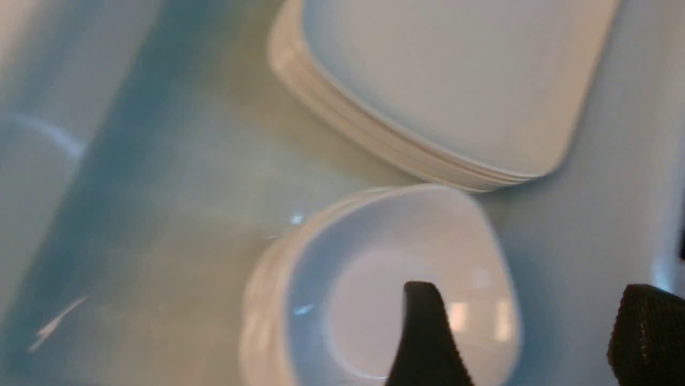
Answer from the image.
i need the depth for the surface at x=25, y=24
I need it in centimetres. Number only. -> 31.2
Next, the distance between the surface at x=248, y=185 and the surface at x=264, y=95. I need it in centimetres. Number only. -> 7.3
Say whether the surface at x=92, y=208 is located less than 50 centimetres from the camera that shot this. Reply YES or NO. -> YES
